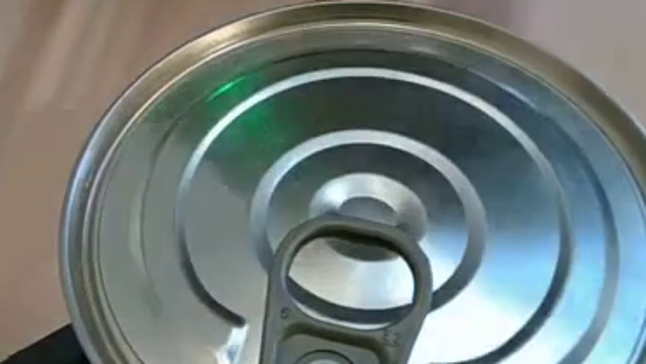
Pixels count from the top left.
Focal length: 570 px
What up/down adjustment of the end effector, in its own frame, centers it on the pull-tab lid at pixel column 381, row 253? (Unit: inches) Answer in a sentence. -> The vertical component of the pull-tab lid at pixel column 381, row 253's offset from the gripper axis, in the wrist image, is 0.9 inches up.
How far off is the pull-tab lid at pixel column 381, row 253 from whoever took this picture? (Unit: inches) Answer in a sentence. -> The range from the camera to the pull-tab lid at pixel column 381, row 253 is 3.1 inches.
